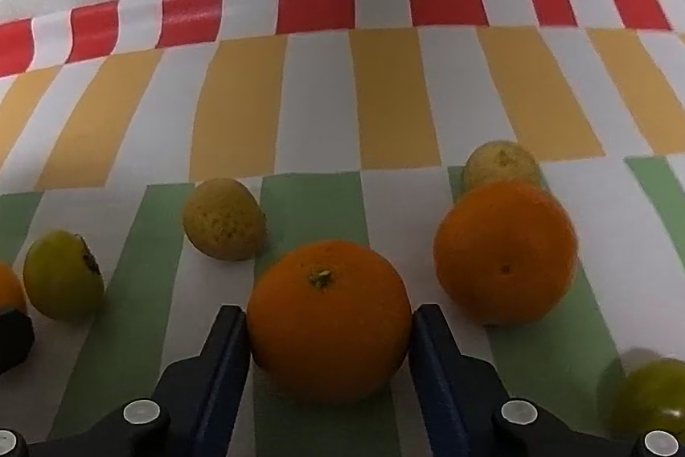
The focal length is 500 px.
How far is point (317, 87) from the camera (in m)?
0.23
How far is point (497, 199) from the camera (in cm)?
12.6
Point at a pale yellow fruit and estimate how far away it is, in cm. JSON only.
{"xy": [225, 225], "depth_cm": 14.7}
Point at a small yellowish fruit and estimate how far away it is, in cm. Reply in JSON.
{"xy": [60, 269], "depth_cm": 13.2}
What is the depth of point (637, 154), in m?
0.18
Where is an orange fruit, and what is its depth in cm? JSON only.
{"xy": [328, 315], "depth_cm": 10.2}
